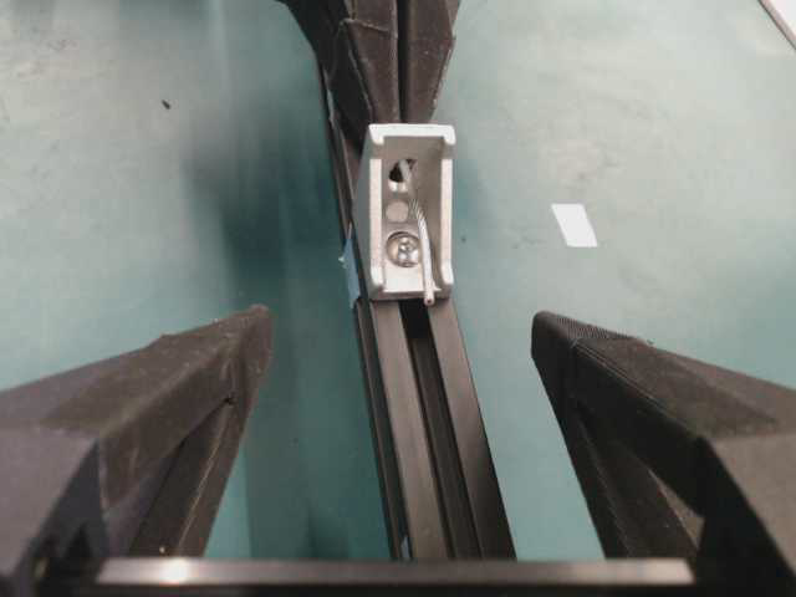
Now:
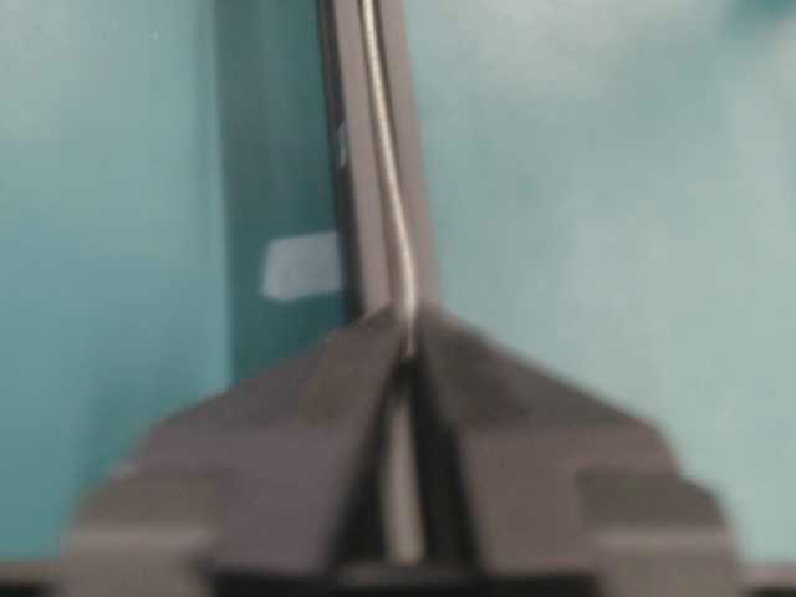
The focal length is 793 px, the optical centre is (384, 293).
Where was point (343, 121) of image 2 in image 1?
[407, 534]
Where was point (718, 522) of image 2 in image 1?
moved
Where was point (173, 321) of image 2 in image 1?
out of view
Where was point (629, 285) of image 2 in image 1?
out of view
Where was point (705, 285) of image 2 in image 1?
out of view
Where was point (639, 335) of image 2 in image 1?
out of view
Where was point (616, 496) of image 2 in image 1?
on the gripper
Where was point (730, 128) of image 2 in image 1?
out of view
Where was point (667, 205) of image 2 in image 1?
out of view
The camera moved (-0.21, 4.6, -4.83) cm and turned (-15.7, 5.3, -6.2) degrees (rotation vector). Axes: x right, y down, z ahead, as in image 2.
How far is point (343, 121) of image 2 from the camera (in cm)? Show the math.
Same point in image 1: (407, 534)
Lens distortion: small
Without the rotation = (407, 534) rotated by (15.7, -5.3, 6.2) degrees = (320, 307)
Shift in y = 307 − 121 = 186 px
Pixels from centre = 307 − 293 = 14 px
Depth = (focal length × move down − pixels from centre × move ahead) / shift = (793 × 4.6 − 14 × (-4.83)) / 186 = (3647.8 − (-67.62)) / 186 = 3715.42 / 186 = 20.0 cm
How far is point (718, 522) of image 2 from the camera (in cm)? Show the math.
Same point in image 1: it moved, so can't triangulate
Depth by eye ≈ 9.0 cm
